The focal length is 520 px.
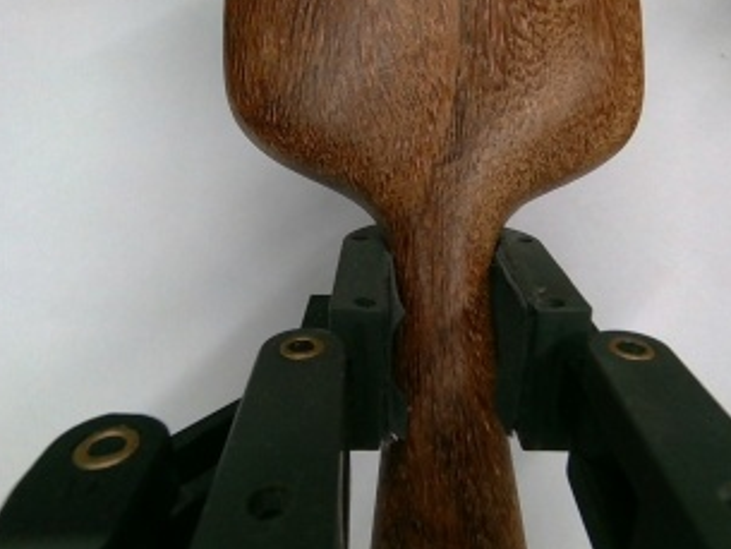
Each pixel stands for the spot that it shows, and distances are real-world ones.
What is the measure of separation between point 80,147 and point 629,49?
0.567 feet

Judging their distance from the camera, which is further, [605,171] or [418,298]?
[605,171]

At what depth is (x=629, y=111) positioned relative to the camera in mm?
88

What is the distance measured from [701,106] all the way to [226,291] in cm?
21.4

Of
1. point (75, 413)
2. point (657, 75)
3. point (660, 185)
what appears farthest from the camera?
point (657, 75)

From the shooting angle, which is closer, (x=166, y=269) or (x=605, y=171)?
(x=166, y=269)

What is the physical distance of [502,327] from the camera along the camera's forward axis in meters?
0.084

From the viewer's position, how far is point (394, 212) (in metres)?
0.088

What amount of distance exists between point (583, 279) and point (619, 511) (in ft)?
0.412

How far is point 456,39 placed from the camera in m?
0.083

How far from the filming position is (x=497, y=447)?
8.4cm

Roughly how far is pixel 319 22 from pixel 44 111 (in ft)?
0.486

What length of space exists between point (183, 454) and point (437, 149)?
0.192ft

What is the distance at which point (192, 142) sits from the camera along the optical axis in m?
0.188

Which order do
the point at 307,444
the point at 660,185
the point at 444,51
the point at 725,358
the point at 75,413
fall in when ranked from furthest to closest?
the point at 660,185, the point at 725,358, the point at 75,413, the point at 444,51, the point at 307,444

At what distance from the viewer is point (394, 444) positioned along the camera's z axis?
8.5 centimetres

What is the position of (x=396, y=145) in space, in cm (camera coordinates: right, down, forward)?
(0.5, -2.2, 8.6)

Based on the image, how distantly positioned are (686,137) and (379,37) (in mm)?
184

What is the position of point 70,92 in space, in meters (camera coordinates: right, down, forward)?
(-0.105, -0.065, 0.193)

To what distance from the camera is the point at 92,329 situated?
0.159m

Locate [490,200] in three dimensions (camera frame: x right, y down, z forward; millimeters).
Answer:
(21, -13, 87)

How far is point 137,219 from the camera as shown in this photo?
0.174 metres

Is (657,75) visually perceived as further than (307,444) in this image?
Yes
